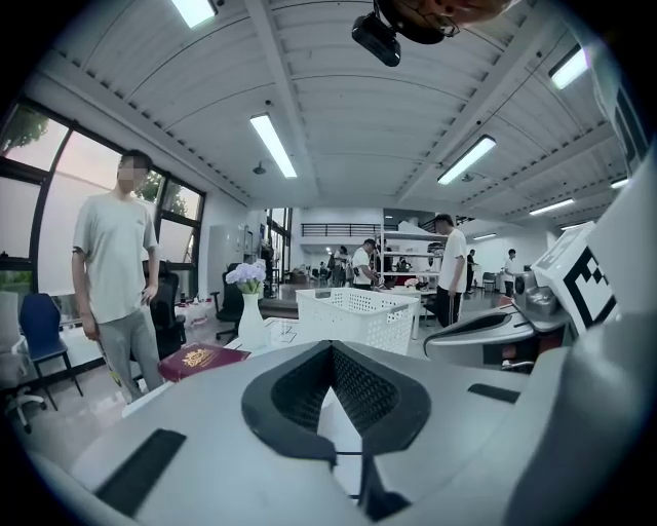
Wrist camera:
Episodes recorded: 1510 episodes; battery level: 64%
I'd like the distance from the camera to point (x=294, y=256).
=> 4.96 metres
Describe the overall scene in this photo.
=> A wide-angle view shows a bright indoor workspace with long ceiling lights and large windows on the left. A gripper is in the foreground, with a white plastic basket, a vase of flowers and a dark red book-like item just beyond it. Several people are standing around the room, and there are chairs and shelves further back.
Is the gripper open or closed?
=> Open
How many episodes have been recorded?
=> 1510 episodes have been recorded.
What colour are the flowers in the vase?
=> The flowers are light purple.
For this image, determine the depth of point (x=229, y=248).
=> 2.54 metres
